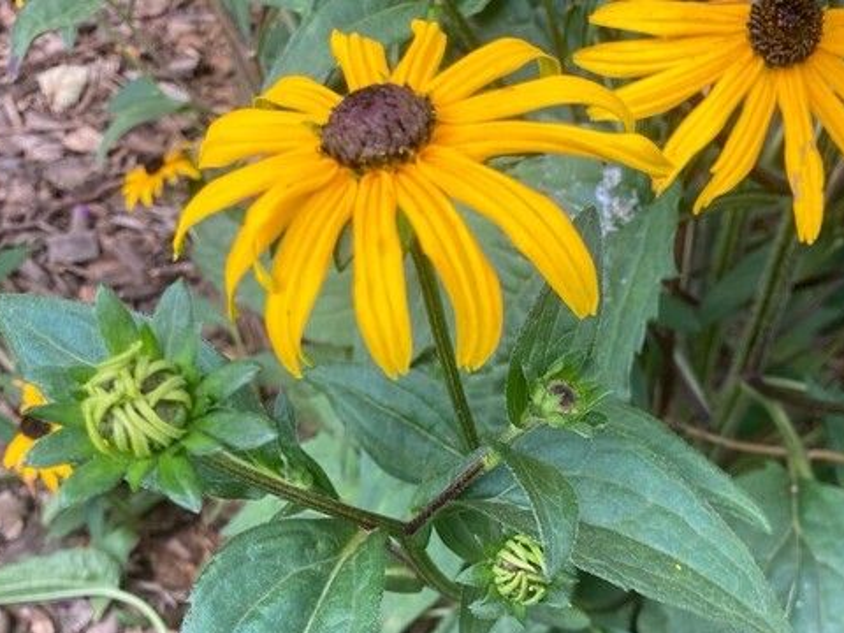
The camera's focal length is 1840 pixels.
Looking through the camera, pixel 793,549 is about 34.8 centimetres away.
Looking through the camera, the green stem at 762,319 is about 33.7 centimetres away.
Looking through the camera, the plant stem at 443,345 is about 25.7 centimetres away.
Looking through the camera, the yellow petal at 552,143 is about 24.9 centimetres away.
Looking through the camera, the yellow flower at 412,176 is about 25.1 centimetres away.
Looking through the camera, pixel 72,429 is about 23.3 centimetres away.
